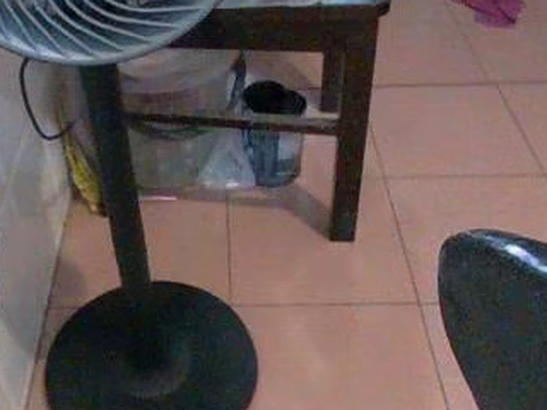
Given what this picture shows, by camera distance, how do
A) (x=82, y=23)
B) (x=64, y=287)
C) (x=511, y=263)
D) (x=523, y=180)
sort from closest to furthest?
(x=511, y=263) → (x=82, y=23) → (x=64, y=287) → (x=523, y=180)

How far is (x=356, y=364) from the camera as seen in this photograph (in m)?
0.957

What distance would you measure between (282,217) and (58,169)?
36.2cm

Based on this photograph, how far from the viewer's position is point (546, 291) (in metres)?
0.081

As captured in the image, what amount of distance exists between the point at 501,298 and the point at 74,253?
102.2cm

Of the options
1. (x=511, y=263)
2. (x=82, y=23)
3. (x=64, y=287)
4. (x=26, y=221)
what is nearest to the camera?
(x=511, y=263)

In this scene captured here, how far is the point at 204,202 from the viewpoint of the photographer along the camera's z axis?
3.775ft

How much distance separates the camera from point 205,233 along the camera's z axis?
1102 mm

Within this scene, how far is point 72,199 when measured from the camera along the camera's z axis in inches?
44.43

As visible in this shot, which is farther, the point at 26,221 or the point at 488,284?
the point at 26,221

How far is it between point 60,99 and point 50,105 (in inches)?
2.64

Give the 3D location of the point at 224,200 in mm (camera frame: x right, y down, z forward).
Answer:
(-82, -8, 1156)

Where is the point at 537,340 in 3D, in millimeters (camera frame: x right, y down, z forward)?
(29, 15, 83)

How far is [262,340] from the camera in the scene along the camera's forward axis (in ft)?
3.187

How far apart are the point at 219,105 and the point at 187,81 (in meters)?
0.114

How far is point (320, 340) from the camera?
97.7cm

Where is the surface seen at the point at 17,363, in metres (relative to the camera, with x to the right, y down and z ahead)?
(-0.320, 0.199, 0.843)

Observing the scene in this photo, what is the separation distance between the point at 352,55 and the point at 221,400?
1.521 ft

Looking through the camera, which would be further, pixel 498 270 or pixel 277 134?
pixel 277 134

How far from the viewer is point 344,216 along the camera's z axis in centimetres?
106.4

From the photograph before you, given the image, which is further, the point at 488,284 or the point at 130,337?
the point at 130,337

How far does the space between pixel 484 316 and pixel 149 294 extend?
760 millimetres

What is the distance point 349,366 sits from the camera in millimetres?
954
